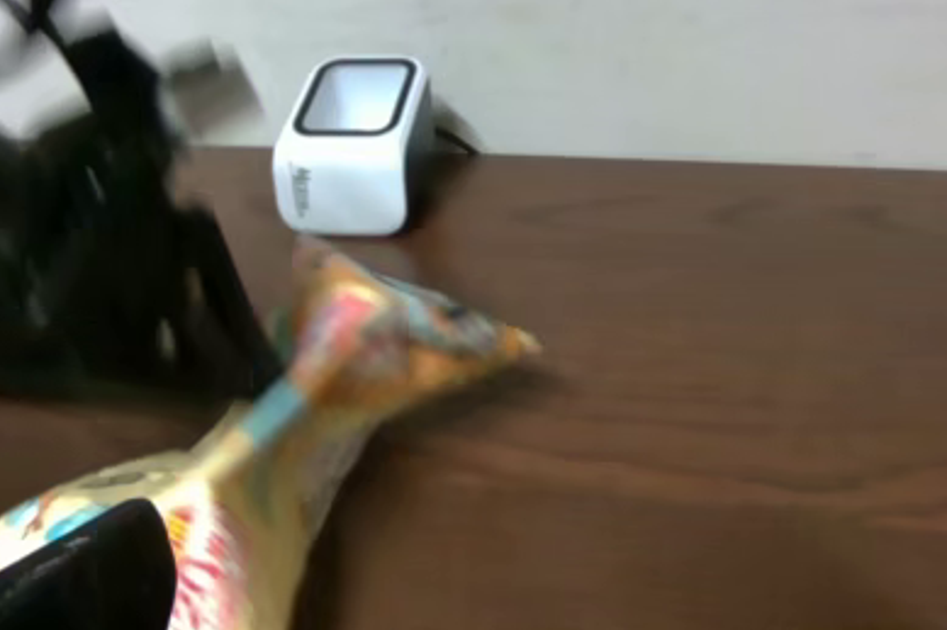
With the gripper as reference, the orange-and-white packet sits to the left.
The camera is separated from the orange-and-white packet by 0.312 meters.
